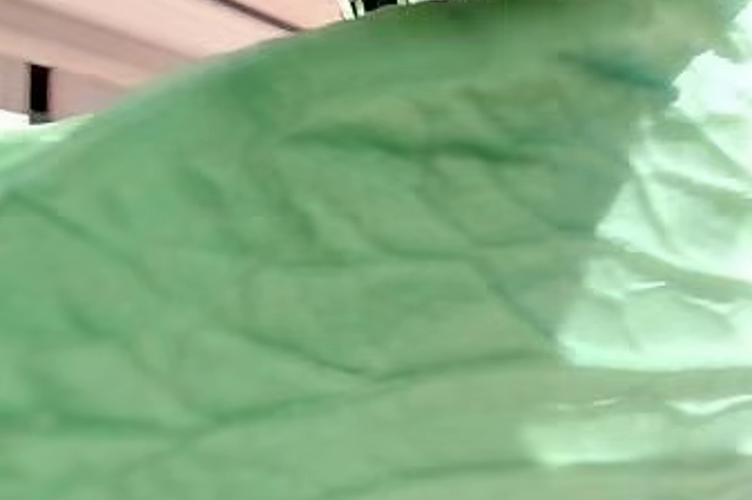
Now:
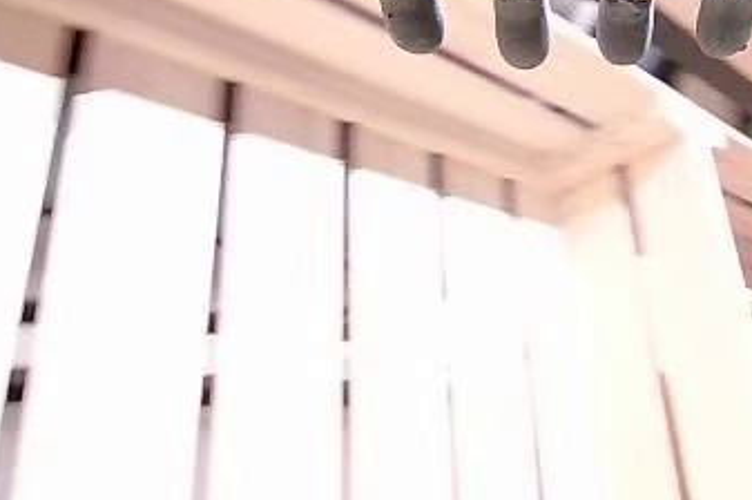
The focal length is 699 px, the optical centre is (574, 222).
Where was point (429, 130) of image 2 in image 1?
hidden
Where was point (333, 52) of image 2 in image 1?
[157, 28]
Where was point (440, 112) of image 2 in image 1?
hidden
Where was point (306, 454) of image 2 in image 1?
hidden
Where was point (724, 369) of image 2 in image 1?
hidden
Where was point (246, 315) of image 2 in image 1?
hidden
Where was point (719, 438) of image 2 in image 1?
hidden
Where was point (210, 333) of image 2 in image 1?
hidden
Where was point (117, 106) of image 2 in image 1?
out of view
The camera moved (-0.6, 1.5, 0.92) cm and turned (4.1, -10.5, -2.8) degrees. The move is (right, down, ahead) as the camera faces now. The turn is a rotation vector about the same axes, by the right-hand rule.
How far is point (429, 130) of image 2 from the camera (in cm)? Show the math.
Same point in image 1: hidden, so can't triangulate
Estimated depth ≈ 50.5 cm
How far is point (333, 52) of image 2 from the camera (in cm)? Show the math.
Same point in image 1: (157, 28)
Lens distortion: small
With the camera's turn undone = (157, 28) rotated by (-4.1, 10.5, 2.8) degrees = (328, 80)
Parallax in y = 80 − 52 = 28 px
Pixels from centre = 80 − 222 = -142 px
Depth = (focal length × move down − pixels from centre × move ahead) / parallax = (699 × 1.5 − (-142) × 0.92) / 28 = (1048.5 − (-130.64)) / 28 = 1179.14 / 28 = 42.1 cm
